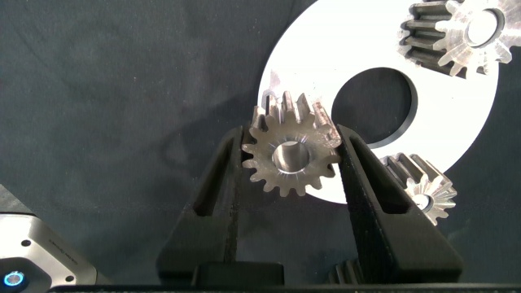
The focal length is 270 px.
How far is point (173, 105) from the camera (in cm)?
16.2
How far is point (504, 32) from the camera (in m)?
0.112
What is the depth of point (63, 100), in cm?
16.1
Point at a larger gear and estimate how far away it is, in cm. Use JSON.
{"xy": [460, 32], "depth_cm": 11.0}
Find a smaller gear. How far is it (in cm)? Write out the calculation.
Location: (290, 159)
Edge pixels: (249, 131), (338, 161)
Apparent span = √((338 − 249)² + (161 − 131)²) = 94 px
Physical span ≈ 3.8 cm
Distance = focal length × physical span ÷ apparent span = 270 × 3.8 ÷ 94 = 10.9 cm
